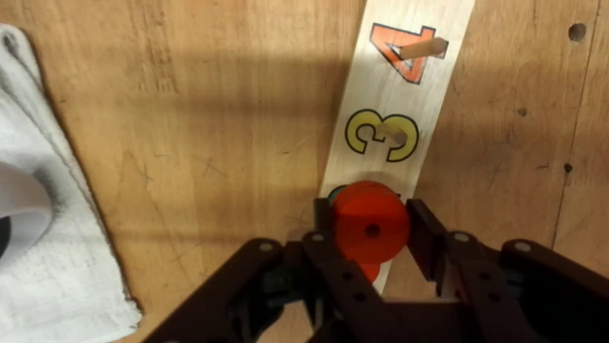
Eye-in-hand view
In the real scene, the small round red block @ (376, 205) and the white cloth @ (62, 267) are separated by 7.8 in, point to point.
Seen from the camera, pixel (43, 126) lies at a depth of 7.6 in.
Looking through the camera, pixel (435, 164) is about 8.3 in away.
Of the white cloth @ (62, 267) and the small round red block @ (376, 205), the lower depth value goes to the small round red block.
In this image, the depth of pixel (288, 91) is roughly 7.8 in.
